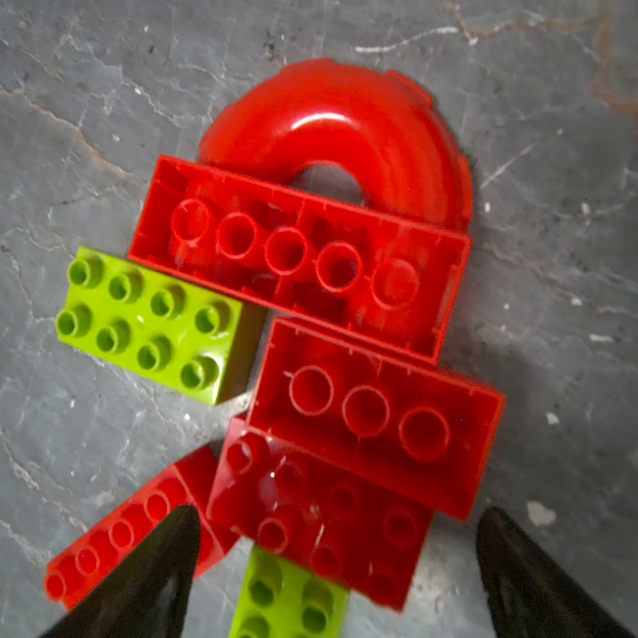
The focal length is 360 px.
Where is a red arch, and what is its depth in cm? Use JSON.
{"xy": [336, 126], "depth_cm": 10.9}
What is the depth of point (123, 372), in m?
0.139
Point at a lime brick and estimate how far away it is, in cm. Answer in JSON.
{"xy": [288, 602], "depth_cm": 10.3}
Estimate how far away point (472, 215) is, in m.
0.111
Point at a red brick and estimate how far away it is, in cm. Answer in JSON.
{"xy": [320, 514], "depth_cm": 10.0}
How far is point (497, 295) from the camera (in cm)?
11.0
